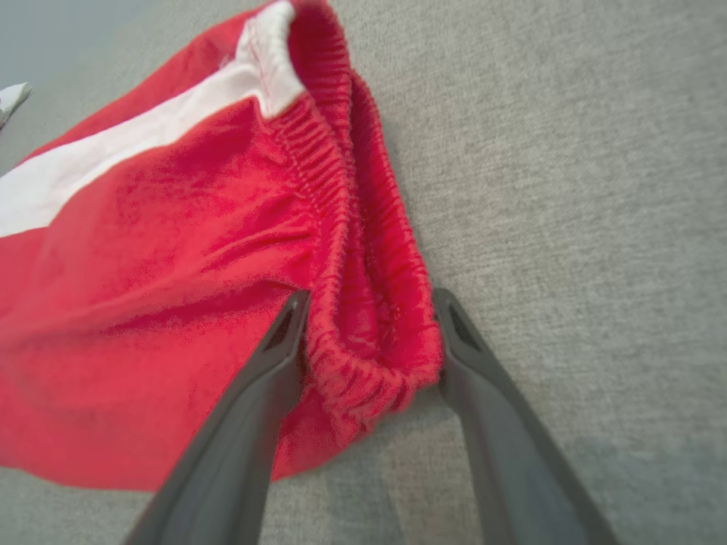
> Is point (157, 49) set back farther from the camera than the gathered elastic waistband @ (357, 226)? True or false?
True
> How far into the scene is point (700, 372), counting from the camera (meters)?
0.073 m
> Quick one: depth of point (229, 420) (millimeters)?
69 mm
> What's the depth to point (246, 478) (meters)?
0.064 m
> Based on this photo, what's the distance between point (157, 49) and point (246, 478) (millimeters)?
282 mm
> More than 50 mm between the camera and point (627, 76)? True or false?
True
